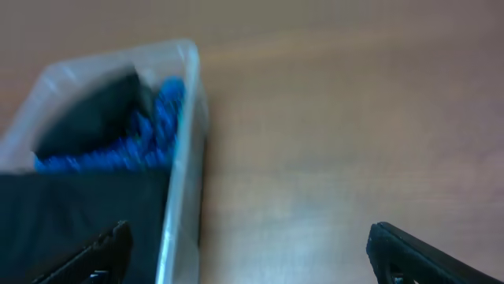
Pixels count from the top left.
Relative to where the gripper currently aims, the container at (x=168, y=58) lies 14.2 cm left and 1.8 cm up.
Only counting the approach direction, the larger black cloth at (x=58, y=207) is forward of the fingertip plane by 15.1 cm.
The fingertips would draw level with the container at (x=168, y=58) after a forward move of 38.6 cm.
